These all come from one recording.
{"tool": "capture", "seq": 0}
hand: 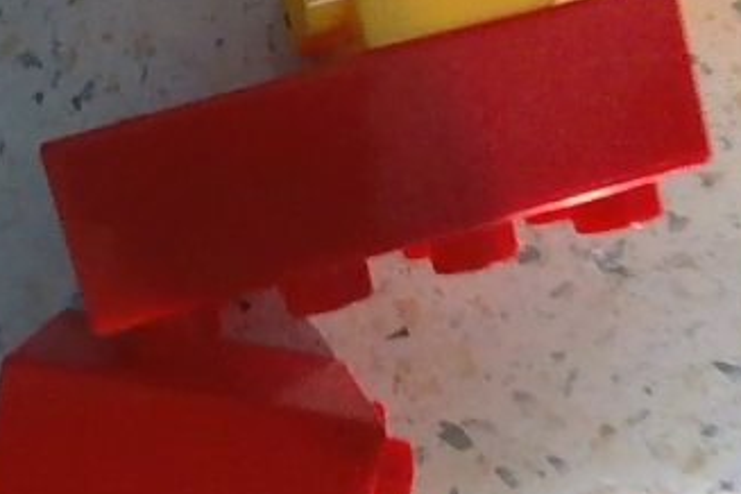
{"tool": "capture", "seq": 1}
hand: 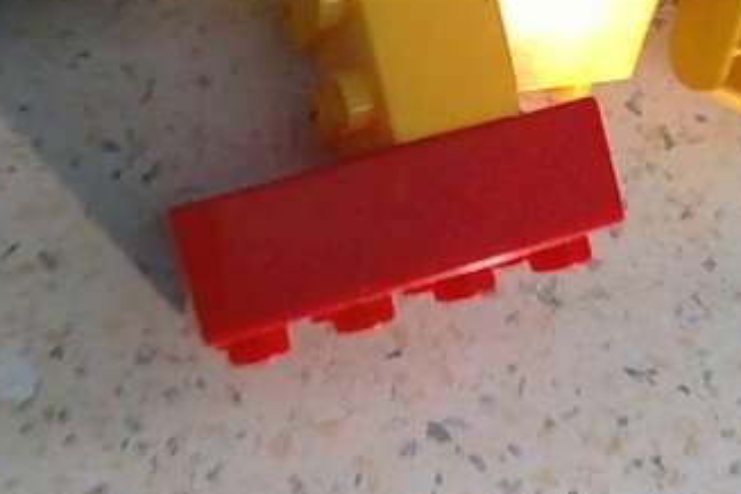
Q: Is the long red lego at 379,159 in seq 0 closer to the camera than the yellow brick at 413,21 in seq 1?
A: Yes
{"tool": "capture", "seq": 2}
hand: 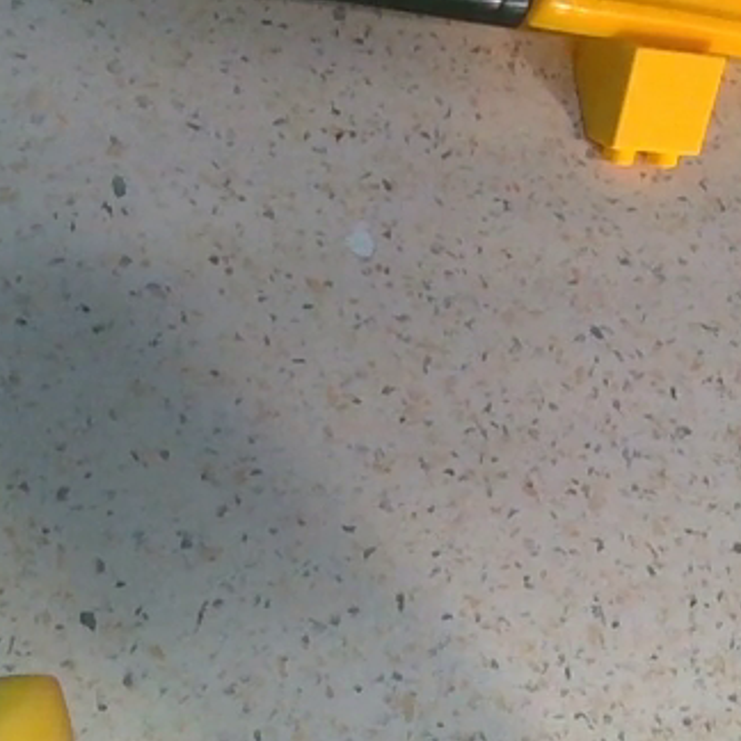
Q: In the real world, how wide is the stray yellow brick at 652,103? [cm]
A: 4.0
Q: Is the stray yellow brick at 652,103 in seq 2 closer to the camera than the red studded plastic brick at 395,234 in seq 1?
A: No
